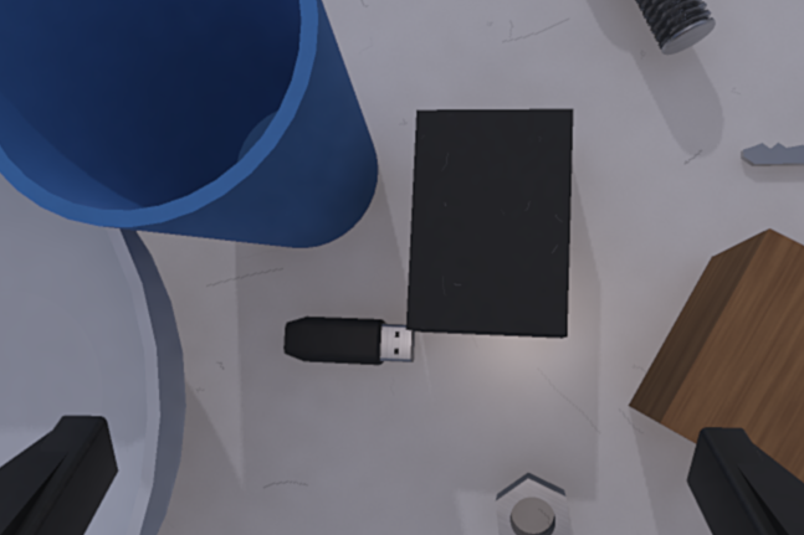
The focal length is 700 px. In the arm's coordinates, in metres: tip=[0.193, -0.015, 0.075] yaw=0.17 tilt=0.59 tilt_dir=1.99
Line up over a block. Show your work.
Block: at (491, 222)
Going straight down, the gripper lands at: (461, 401)
Error right in the picture ≈ 0.010 m
Error up in the picture ≈ 0.048 m
Picture right, in the arm's axes = (cos(yaw), sin(yaw)) = (cos(0.17), sin(0.17)) = (0.986, 0.169)
Picture up, in the arm's axes = (-sin(yaw), cos(yaw)) = (-0.169, 0.986)
Move = error right × picture right + error up × picture up = 0.010 × (0.986, 0.169) + 0.048 × (-0.169, 0.986) = (0.002, 0.049) m
Target = tip + move = (0.193, -0.015) + (0.002, 0.049) = (0.195, 0.034) m
Length of the move = √(0.002² + 0.049²) = 0.049 m
Lined up already (within 0.02 m)? 0.049 ≥ 0.02, so no
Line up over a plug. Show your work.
Plug: at (348, 340)
Going straight down, the gripper lands at: (461, 401)
Error right in the picture ≈ -0.031 m
Error up in the picture ≈ 0.018 m
Picture right, in the arm's axes = (cos(yaw), sin(yaw)) = (cos(0.17), sin(0.17)) = (0.986, 0.169)
Picture up, in the arm's axes = (-sin(yaw), cos(yaw)) = (-0.169, 0.986)
Move = error right × picture right + error up × picture up = -0.031 × (0.986, 0.169) + 0.018 × (-0.169, 0.986) = (-0.034, 0.013) m
Target = tip + move = (0.193, -0.015) + (-0.034, 0.013) = (0.159, -0.002) m
Length of the move = √((-0.034)² + 0.013²) = 0.036 m
Lined up already (within 0.02 m)? 0.036 ≥ 0.02, so no
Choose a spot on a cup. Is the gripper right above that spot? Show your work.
Cup: at (172, 107)
Going straight down, the gripper lands at: (461, 401)
Error right in the picture ≈ -0.074 m
Error up in the picture ≈ 0.079 m
Picture right, in the arm's axes = (cos(yaw), sin(yaw)) = (cos(0.17), sin(0.17)) = (0.986, 0.169)
Picture up, in the arm's axes = (-sin(yaw), cos(yaw)) = (-0.169, 0.986)
Move = error right × picture right + error up × picture up = -0.074 × (0.986, 0.169) + 0.079 × (-0.169, 0.986) = (-0.086, 0.065) m
Target = tip + move = (0.193, -0.015) + (-0.086, 0.065) = (0.107, 0.050) m
Length of the move = √((-0.086)² + 0.065²) = 0.108 m
Lined up (within 0.02 m)? 0.108 ≥ 0.02, so no
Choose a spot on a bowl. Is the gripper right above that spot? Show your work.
Bowl: at (19, 334)
Going straight down, the gripper lands at: (461, 401)
Error right in the picture ≈ -0.143 m
Error up in the picture ≈ 0.018 m
Picture right, in the arm's axes = (cos(yaw), sin(yaw)) = (cos(0.17), sin(0.17)) = (0.986, 0.169)
Picture up, in the arm's axes = (-sin(yaw), cos(yaw)) = (-0.169, 0.986)
Move = error right × picture right + error up × picture up = -0.143 × (0.986, 0.169) + 0.018 × (-0.169, 0.986) = (-0.144, -0.006) m
Target = tip + move = (0.193, -0.015) + (-0.144, -0.006) = (0.049, -0.021) m
Length of the move = √((-0.144)² + (-0.006)²) = 0.144 m
Lined up (within 0.02 m)? 0.144 ≥ 0.02, so no
